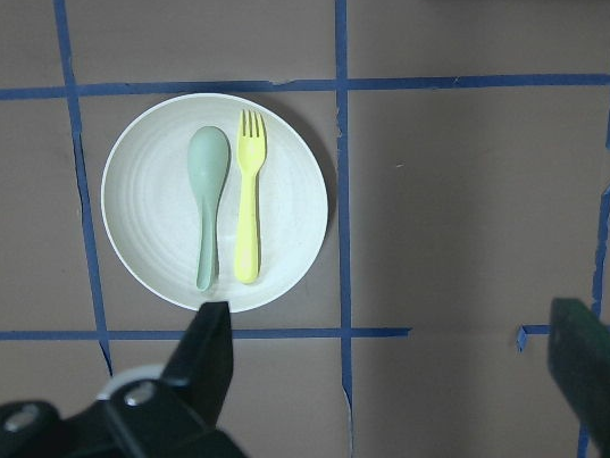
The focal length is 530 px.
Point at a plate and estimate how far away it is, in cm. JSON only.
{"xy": [151, 219], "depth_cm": 49.1}
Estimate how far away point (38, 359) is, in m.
0.529
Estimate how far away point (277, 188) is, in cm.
48.4
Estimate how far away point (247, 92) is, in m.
0.470
